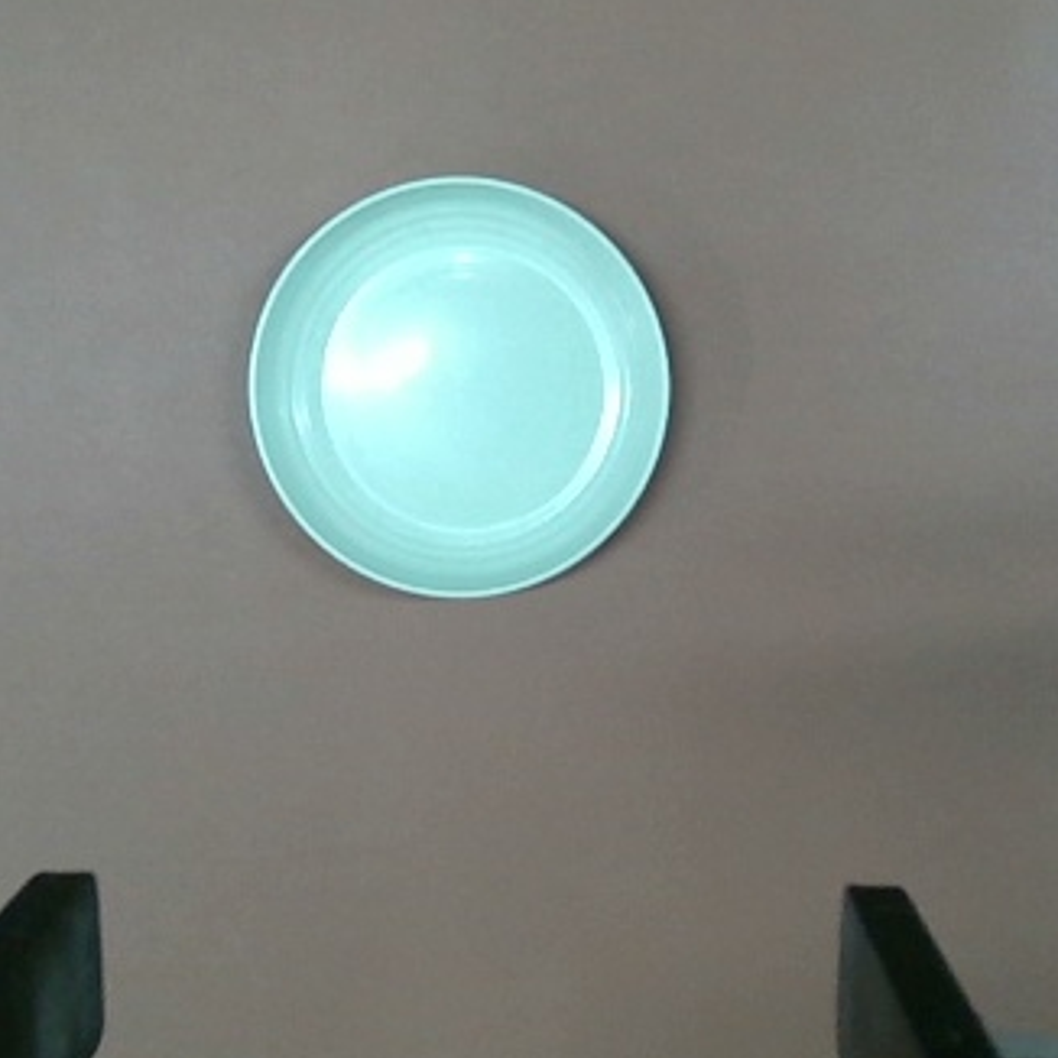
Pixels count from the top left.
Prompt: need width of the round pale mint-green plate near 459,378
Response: 19.9 centimeters

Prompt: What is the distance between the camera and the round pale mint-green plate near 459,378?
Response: 62.1 centimeters

